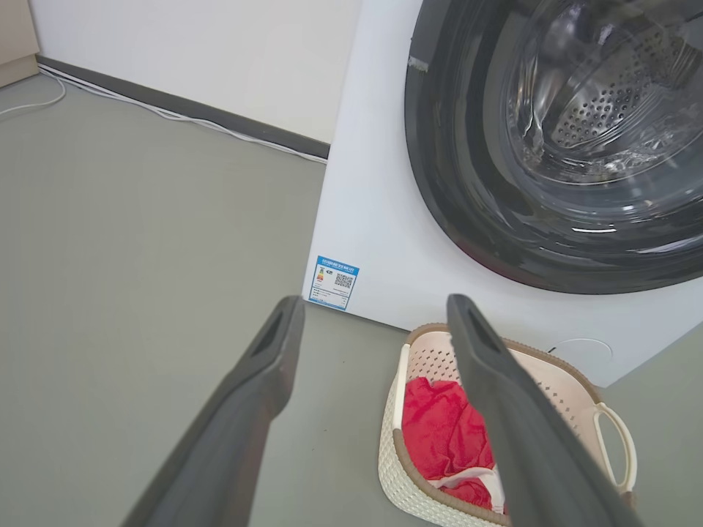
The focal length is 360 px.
Q1. If I'm looking through this camera, how far away is the basket at <565, 391>?
A1. about 0.525 m

Q2. Kindly provide the distance between the spot at <327, 318> and the basket at <565, 391>.
A2. about 0.435 m

Q3. camera to the spot at <378, 482> distance pls
A3. about 0.502 m

Q4. the depth at the spot at <327, 318>?
A4. about 0.711 m

